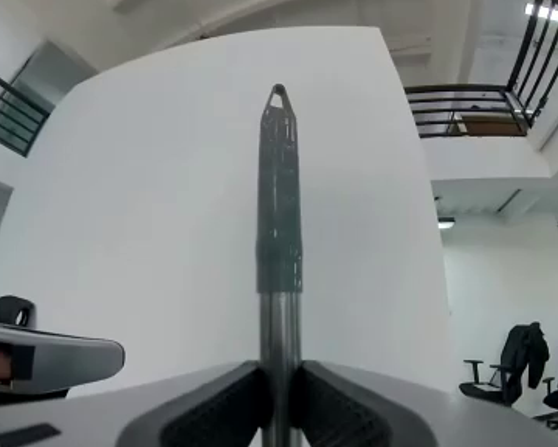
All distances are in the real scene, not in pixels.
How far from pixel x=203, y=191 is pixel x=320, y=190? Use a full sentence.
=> The distance separating pixel x=320, y=190 and pixel x=203, y=191 is roughly 27.0 cm.
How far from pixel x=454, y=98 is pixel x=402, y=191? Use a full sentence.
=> The distance separating pixel x=402, y=191 and pixel x=454, y=98 is roughly 275.5 cm.
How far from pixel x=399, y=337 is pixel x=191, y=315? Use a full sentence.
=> The distance separating pixel x=191, y=315 and pixel x=399, y=337 is roughly 37.0 cm.
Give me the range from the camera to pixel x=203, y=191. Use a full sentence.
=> Pixel x=203, y=191 has a depth from the camera of 52.7 cm.
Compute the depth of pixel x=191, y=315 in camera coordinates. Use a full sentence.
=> The z-distance from the camera to pixel x=191, y=315 is 41.9 cm.
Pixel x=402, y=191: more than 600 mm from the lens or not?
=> nope
